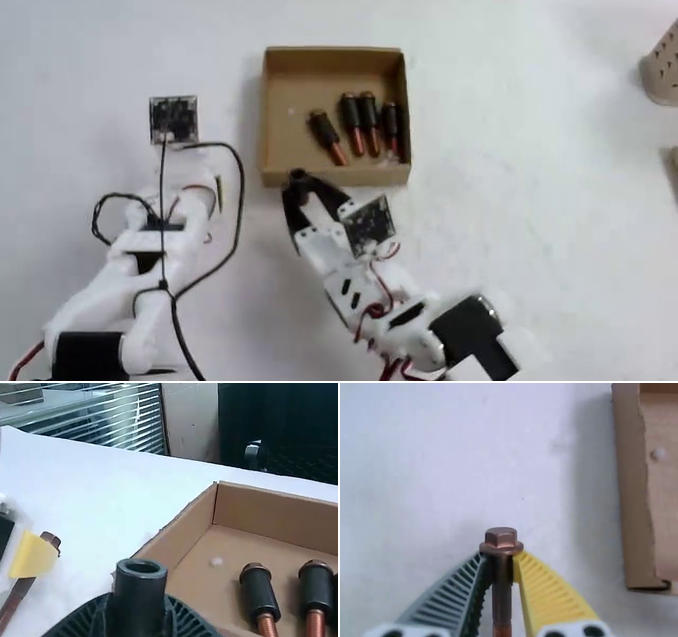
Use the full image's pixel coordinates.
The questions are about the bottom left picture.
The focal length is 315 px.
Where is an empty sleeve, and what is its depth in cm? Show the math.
Location: (137, 589)
Opposite edges: (107, 608), (164, 614)
Size in pixels = sqrt((164 - 107)^2 + (614 - 608)^2) = 57 px
True size ≈ 2.2 cm
Distance from the camera = focal length * true size / size in pixels = 315 * 2.2 / 57 = 12.2 cm
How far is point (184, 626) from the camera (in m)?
0.11
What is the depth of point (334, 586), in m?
0.20
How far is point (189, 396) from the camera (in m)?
1.01
